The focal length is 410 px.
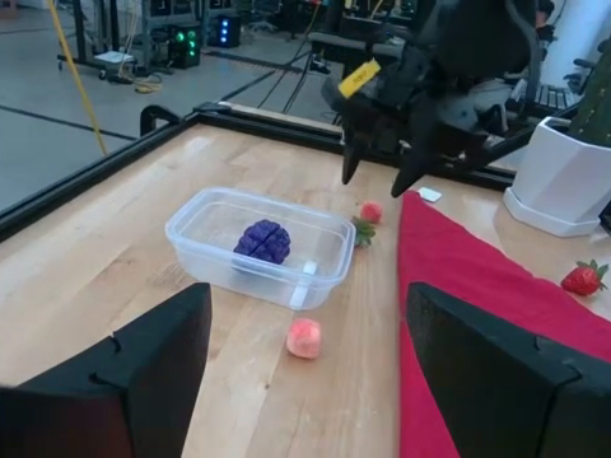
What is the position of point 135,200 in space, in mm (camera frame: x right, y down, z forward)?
(-214, -36, 501)

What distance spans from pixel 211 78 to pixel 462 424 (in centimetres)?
457.7

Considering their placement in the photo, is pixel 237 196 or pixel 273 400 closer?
pixel 273 400

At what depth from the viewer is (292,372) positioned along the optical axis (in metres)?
0.32

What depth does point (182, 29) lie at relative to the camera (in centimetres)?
425.4

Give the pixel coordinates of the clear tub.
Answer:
[197,238]

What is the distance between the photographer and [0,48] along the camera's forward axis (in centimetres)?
419.4

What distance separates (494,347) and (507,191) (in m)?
0.67

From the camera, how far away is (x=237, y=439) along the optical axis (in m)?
0.26

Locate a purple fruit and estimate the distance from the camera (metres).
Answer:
[265, 239], 0.398 metres

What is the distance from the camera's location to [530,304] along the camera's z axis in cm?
45.5

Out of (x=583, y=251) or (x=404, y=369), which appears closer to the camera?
(x=404, y=369)

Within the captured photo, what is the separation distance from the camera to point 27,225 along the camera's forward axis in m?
0.41

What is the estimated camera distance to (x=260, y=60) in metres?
4.62

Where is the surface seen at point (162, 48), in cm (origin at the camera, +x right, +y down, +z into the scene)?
(-152.1, -190.5, 425.0)

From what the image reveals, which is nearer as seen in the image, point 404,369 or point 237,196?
point 404,369

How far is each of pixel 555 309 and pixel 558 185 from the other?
225 millimetres

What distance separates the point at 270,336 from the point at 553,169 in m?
0.48

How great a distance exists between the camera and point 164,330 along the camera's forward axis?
0.246 ft
